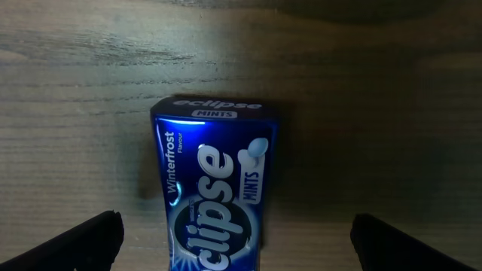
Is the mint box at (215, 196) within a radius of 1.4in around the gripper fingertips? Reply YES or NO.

YES

